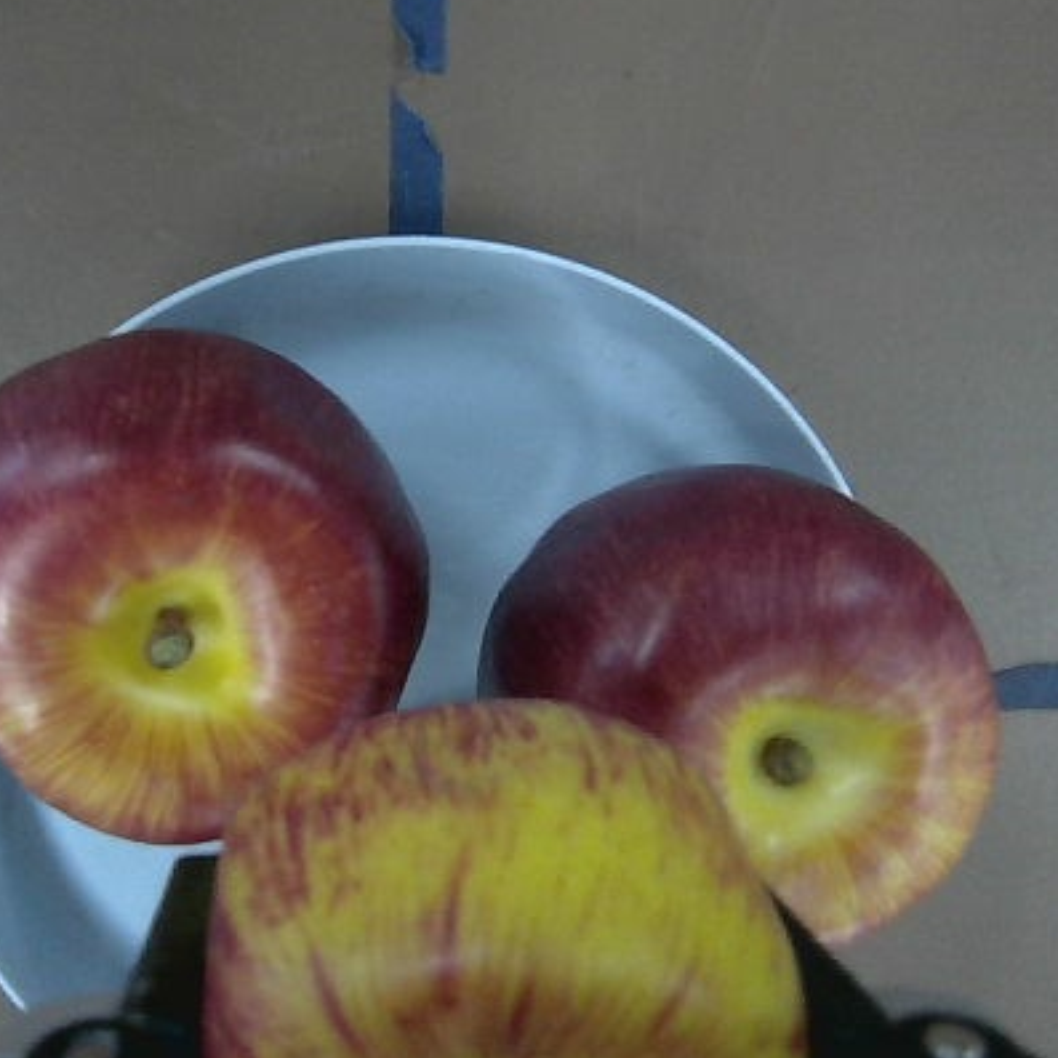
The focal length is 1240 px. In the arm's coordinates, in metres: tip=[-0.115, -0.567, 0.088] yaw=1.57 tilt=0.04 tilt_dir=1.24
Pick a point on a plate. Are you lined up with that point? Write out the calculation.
Plate: pixel (521, 382)
Going straight down, the gripper lands at: (418, 720)
Error right in the image ≈ 0.020 m
Error up in the image ≈ 0.066 m
Image right, in the arm's axes = (cos(yaw), sin(yaw)) = (cos(1.57), sin(1.57)) = (0.001, 1.000)
Image up, in the arm's axes = (-sin(yaw), cos(yaw)) = (-1.000, 0.001)
Move = error right · image right + error up · image up = 0.020 · (0.001, 1.000) + 0.066 · (-1.000, 0.001) = (-0.066, 0.020) m
New position = tip + move = (-0.115, -0.567) + (-0.066, 0.020) = (-0.181, -0.547) m
Distance to move = √((-0.066)² + 0.020²) = 0.069 m
Lined up (within 0.02 m)? 0.069 ≥ 0.02, so no
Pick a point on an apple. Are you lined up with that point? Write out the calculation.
Apple: pixel (171, 563)
Going straight down, the gripper lands at: (418, 720)
Error right in the image ≈ -0.038 m
Error up in the image ≈ 0.045 m
Image right, in the arm's axes = (cos(yaw), sin(yaw)) = (cos(1.57), sin(1.57)) = (0.001, 1.000)
Image up, in the arm's axes = (-sin(yaw), cos(yaw)) = (-1.000, 0.001)
Move = error right · image right + error up · image up = -0.038 · (0.001, 1.000) + 0.045 · (-1.000, 0.001) = (-0.045, -0.038) m
New position = tip + move = (-0.115, -0.567) + (-0.045, -0.038) = (-0.160, -0.605) m
Distance to move = √((-0.045)² + (-0.038)²) = 0.059 m
Lined up (within 0.02 m)? 0.059 ≥ 0.02, so no
